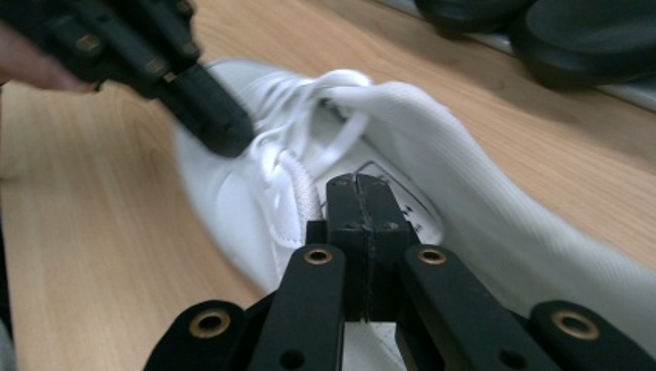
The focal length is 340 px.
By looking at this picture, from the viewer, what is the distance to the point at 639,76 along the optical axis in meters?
0.19

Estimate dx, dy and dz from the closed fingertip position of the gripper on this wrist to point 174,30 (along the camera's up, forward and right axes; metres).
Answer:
(0.075, 0.034, -0.076)

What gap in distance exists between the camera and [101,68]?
12.7 centimetres

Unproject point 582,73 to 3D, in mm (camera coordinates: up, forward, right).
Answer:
(65, 193, 148)

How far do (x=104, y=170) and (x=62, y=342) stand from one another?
132 millimetres

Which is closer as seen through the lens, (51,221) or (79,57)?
(79,57)

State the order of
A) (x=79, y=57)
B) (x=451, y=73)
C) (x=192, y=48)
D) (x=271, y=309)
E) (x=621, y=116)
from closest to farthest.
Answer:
(x=271, y=309) → (x=79, y=57) → (x=192, y=48) → (x=621, y=116) → (x=451, y=73)

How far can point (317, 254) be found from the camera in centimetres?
7.4

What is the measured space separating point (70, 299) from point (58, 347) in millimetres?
28

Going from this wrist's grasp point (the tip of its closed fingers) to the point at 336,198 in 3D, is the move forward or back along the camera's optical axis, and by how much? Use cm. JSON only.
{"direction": "back", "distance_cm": 1.9}

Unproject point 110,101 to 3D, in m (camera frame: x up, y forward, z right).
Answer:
(0.082, 0.326, -0.212)

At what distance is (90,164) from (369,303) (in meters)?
0.29

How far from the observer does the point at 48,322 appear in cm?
20.6

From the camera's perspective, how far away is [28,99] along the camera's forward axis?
0.36m

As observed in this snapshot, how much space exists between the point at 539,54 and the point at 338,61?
149 millimetres

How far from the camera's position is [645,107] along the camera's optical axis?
19.9 cm

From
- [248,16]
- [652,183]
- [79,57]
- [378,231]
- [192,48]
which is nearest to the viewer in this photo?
[378,231]

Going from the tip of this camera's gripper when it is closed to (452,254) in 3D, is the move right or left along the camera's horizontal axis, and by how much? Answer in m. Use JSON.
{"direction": "right", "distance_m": 0.018}

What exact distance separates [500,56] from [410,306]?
0.24 meters

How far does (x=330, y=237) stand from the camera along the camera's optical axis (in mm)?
80

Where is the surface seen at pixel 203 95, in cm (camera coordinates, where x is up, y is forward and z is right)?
(3.8, 14.2, -5.2)

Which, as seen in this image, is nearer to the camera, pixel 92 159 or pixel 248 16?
pixel 92 159

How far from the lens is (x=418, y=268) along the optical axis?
6.8 centimetres

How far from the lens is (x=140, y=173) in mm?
262

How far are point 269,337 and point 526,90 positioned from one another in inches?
9.68

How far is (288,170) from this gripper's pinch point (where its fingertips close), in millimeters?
36

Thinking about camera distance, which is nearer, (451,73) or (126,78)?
(126,78)
